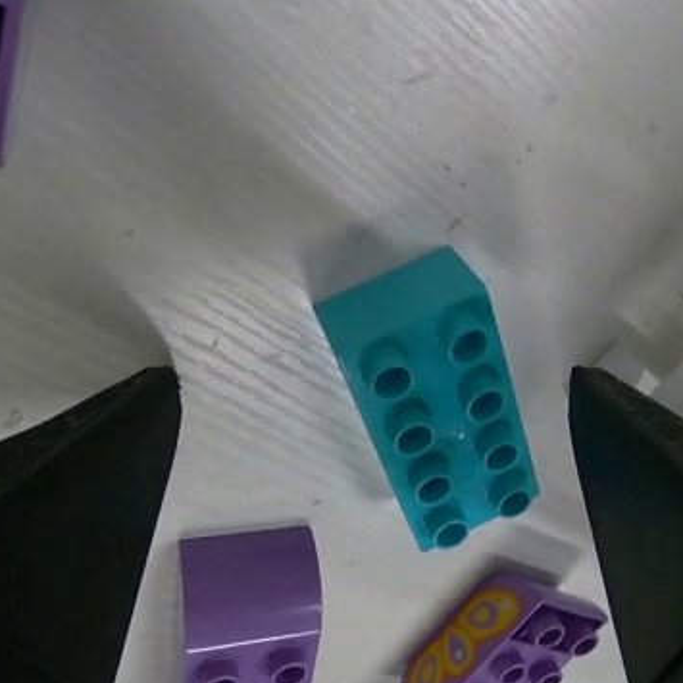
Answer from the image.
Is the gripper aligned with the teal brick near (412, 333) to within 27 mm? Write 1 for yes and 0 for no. 1
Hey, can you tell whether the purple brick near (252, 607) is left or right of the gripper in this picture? Left
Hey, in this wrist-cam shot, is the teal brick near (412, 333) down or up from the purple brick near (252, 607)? Up
